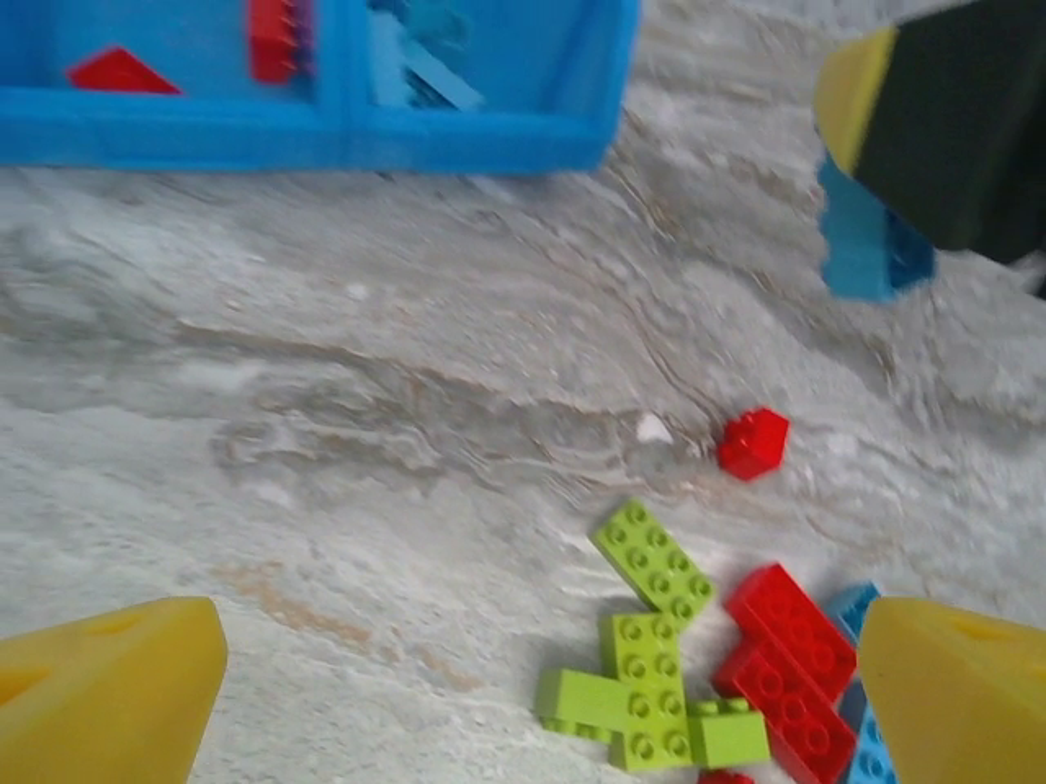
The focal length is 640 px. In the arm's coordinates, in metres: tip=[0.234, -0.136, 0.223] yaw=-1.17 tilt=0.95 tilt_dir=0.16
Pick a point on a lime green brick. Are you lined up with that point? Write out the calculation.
Lime green brick: at (633, 539)
Spot straight below the gripper: (385, 683)
Offset right in the picture: about 0.115 m
Offset up in the picture: about 0.069 m
Picture right, in the arm's axes = (cos(yaw), sin(yaw)) = (cos(-1.17), sin(-1.17)) = (0.390, -0.921)
Picture up, in the arm's axes = (-sin(yaw), cos(yaw)) = (0.921, 0.390)
Move = offset right * picture right + offset up * picture up = 0.115 * (0.390, -0.921) + 0.069 * (0.921, 0.390) = (0.108, -0.079) m
Target = tip + move = (0.234, -0.136) + (0.108, -0.079) = (0.342, -0.215) m
Length of the move = sqrt(0.108^2 + (-0.079)^2) = 0.134 m
Lined up (within 0.02 m)? 0.134 >= 0.02, so no
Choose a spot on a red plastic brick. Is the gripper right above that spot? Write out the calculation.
Red plastic brick: at (768, 605)
Spot straight below the gripper: (385, 683)
Offset right in the picture: about 0.183 m
Offset up in the picture: about 0.039 m
Picture right, in the arm's axes = (cos(yaw), sin(yaw)) = (cos(-1.17), sin(-1.17)) = (0.390, -0.921)
Picture up, in the arm's axes = (-sin(yaw), cos(yaw)) = (0.921, 0.390)
Move = offset right * picture right + offset up * picture up = 0.183 * (0.390, -0.921) + 0.039 * (0.921, 0.390) = (0.107, -0.153) m
Target = tip + move = (0.234, -0.136) + (0.107, -0.153) = (0.341, -0.289) m
Length of the move = sqrt(0.107^2 + (-0.153)^2) = 0.187 m
Lined up (within 0.02 m)? 0.187 >= 0.02, so no
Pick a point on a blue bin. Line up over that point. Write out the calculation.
Blue bin: at (419, 85)
Spot straight below the gripper: (385, 683)
Offset right in the picture: about -0.019 m (measured parallel to the ground, though from here the point appears right of the landing spot)
Offset up in the picture: about 0.317 m
Picture right, in the arm's axes = (cos(yaw), sin(yaw)) = (cos(-1.17), sin(-1.17)) = (0.390, -0.921)
Picture up, in the arm's axes = (-sin(yaw), cos(yaw)) = (0.921, 0.390)
Move = offset right * picture right + offset up * picture up = -0.019 * (0.390, -0.921) + 0.317 * (0.921, 0.390) = (0.285, 0.141) m
Target = tip + move = (0.234, -0.136) + (0.285, 0.141) = (0.519, 0.005) m
Length of the move = sqrt(0.285^2 + 0.141^2) = 0.318 m
Lined up to begin with (within 0.02 m)? 0.318 >= 0.02, so no
